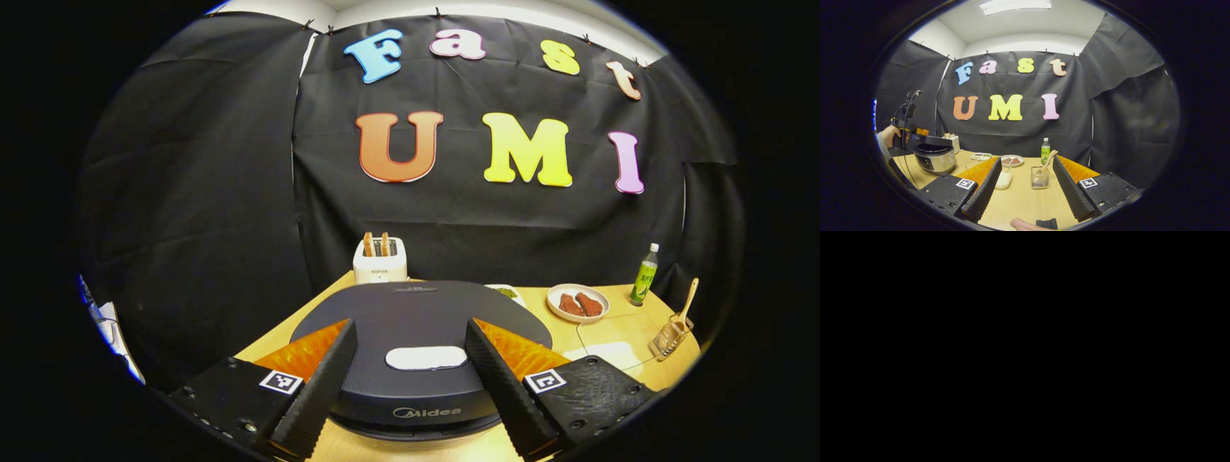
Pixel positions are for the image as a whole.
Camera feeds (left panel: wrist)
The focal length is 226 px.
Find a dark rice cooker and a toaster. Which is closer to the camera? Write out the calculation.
Dark rice cooker: pixel (419, 400), depth ~ 8.8 cm
Toaster: pixel (380, 260), depth ~ 45.5 cm
Comparison: 8.8 < 45.5
Closer: dark rice cooker
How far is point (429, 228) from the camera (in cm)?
73.6
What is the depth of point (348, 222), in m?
0.764
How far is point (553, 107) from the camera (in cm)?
59.8
